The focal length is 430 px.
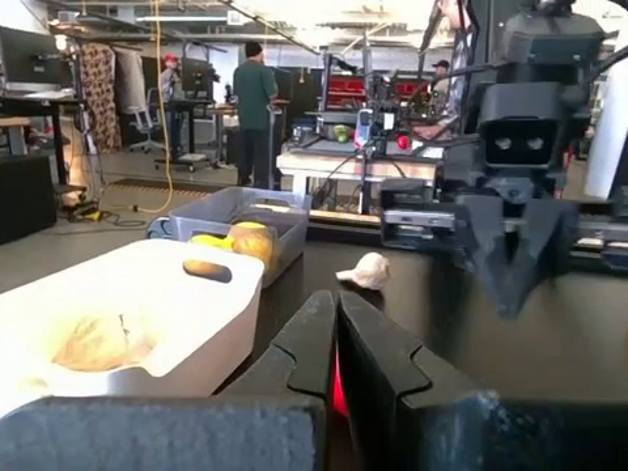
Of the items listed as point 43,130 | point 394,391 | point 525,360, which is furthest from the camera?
point 43,130

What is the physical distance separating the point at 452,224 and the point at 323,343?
0.24 metres

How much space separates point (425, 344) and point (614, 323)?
0.23 m

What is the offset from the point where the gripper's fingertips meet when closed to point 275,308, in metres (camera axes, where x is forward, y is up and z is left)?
(0.360, -0.061, 0.050)

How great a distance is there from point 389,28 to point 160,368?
4938 millimetres

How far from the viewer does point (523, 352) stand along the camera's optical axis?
412 millimetres

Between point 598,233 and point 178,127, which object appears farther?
point 178,127

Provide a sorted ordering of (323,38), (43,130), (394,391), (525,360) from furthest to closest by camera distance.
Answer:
1. (323,38)
2. (43,130)
3. (525,360)
4. (394,391)

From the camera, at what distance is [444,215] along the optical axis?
295mm

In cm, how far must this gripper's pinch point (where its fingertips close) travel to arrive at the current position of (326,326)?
2.9

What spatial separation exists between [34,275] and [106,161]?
2670 mm

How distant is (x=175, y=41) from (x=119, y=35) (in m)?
0.61

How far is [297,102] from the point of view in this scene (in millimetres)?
4872

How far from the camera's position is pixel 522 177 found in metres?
0.29

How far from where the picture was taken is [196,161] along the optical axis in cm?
504.3

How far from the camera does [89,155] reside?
14.486 ft

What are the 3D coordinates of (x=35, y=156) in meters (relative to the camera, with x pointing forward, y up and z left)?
(3.159, 0.608, 2.135)

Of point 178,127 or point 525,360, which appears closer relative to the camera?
point 525,360

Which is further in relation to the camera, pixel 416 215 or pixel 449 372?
pixel 416 215

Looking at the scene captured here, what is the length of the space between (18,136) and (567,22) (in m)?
4.07

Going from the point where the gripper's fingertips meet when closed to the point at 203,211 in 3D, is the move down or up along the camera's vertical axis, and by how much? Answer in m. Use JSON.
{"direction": "up", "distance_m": 0.055}

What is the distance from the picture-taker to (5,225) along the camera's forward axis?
2980 mm

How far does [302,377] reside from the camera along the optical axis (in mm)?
62

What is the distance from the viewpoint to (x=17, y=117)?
3.25m

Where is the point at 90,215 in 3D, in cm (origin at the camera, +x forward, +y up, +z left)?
(357.4, 17.5, 192.4)

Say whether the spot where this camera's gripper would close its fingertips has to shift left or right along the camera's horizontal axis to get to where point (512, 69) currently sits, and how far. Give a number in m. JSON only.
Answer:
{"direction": "right", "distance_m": 0.130}

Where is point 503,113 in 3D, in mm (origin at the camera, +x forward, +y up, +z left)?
(262, 75, -115)
